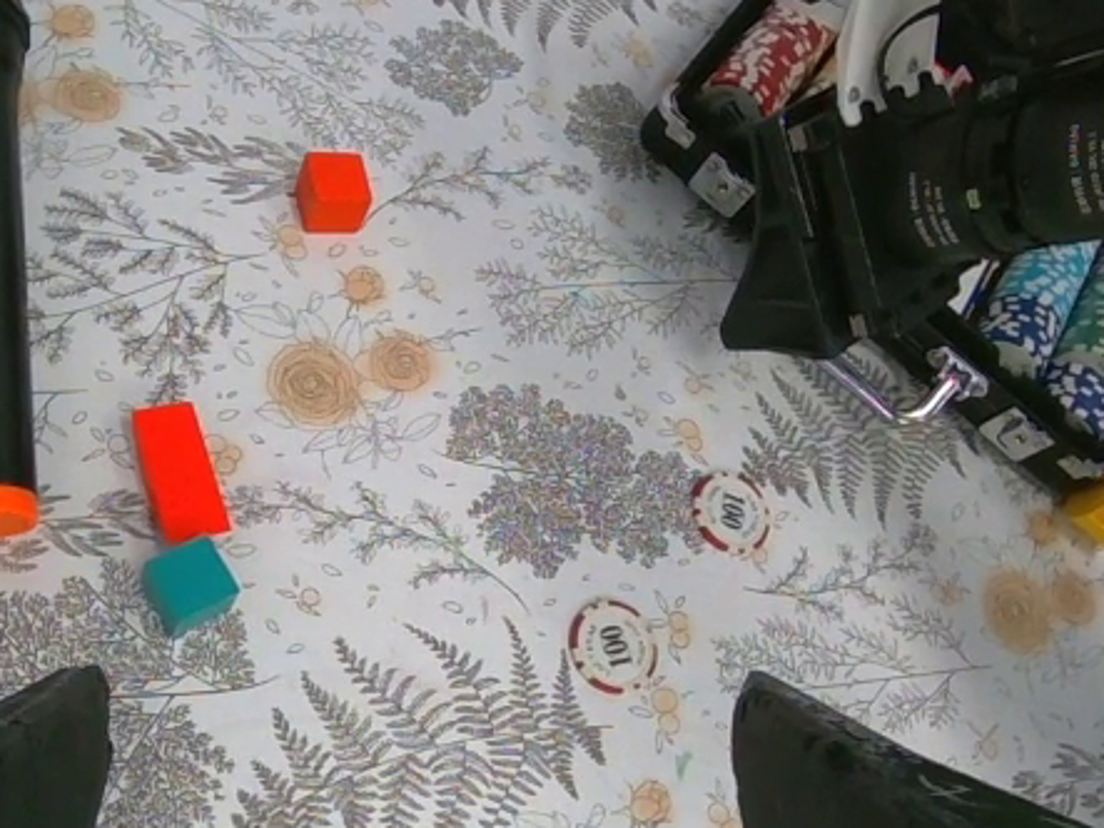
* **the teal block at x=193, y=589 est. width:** 30 mm
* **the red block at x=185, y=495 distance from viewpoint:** 399 mm
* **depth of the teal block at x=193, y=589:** 381 mm
